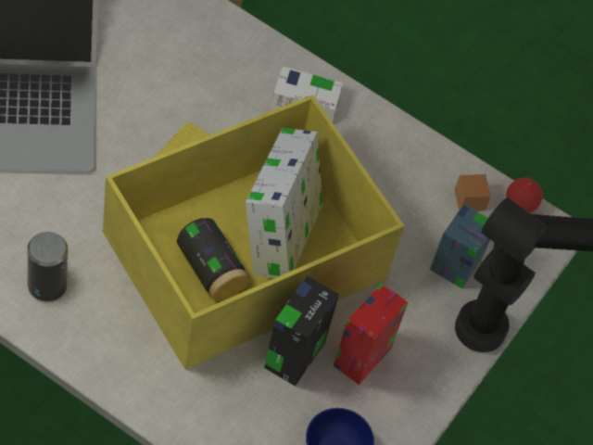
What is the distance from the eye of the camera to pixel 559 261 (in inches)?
117.20

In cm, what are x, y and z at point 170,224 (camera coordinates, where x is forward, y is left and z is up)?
(291.1, 22.0, -0.4)

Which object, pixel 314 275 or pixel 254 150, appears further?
pixel 254 150

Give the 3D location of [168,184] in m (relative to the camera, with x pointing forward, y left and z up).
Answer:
(2.864, 0.220, 0.064)

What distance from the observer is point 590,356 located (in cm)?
382.3

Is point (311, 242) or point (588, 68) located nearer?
point (311, 242)

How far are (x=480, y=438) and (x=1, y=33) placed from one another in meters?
1.406

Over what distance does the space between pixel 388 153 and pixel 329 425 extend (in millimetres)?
577

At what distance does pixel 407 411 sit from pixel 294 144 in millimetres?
487

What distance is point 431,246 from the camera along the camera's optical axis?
2.960 metres

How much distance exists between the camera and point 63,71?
10.008 feet

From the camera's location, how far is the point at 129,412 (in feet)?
8.887

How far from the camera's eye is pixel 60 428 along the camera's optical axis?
3556mm

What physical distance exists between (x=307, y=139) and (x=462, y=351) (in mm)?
449

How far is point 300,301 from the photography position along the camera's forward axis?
267.0 cm

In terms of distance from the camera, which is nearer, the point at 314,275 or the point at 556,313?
the point at 314,275

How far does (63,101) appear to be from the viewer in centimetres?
301.3

